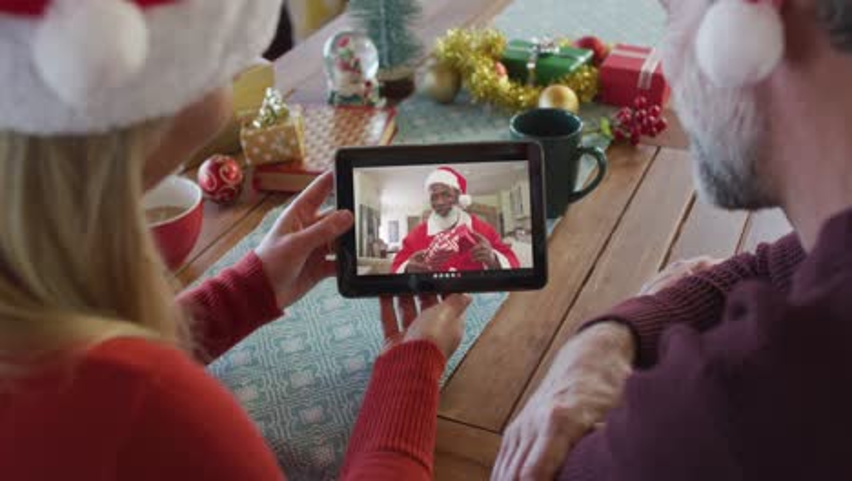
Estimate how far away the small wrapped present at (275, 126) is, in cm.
105.8
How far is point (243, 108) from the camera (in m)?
1.16
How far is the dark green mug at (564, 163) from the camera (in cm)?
97.1
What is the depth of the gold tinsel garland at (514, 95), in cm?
122.6
